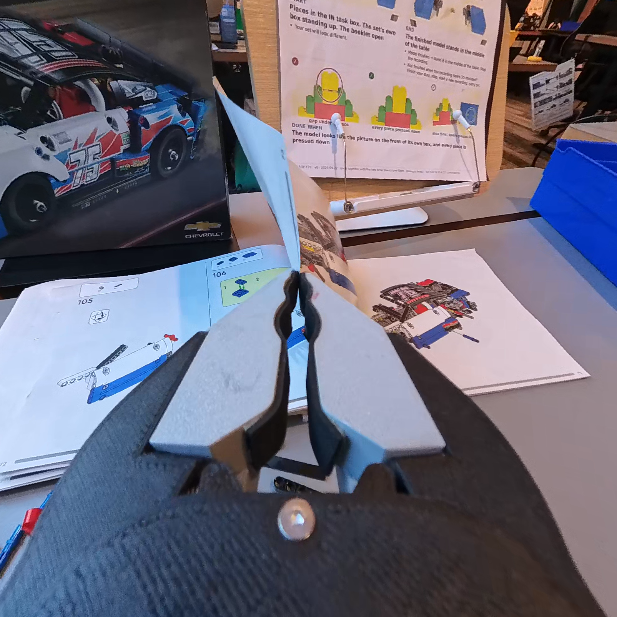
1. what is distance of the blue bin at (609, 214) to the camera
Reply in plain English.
Approximately 404 mm.
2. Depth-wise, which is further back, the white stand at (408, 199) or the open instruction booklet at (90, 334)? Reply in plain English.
That would be the white stand.
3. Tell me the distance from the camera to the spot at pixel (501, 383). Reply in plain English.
About 283 mm.
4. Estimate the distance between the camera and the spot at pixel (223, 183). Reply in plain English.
The spot at pixel (223, 183) sits about 347 mm away.
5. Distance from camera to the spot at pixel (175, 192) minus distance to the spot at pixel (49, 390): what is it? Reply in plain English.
113 mm.
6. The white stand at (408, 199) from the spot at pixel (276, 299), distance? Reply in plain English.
About 311 mm, straight-line.
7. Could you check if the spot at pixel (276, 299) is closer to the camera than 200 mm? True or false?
True.
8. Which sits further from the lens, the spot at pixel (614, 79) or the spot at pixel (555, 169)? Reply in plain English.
I think the spot at pixel (614, 79).
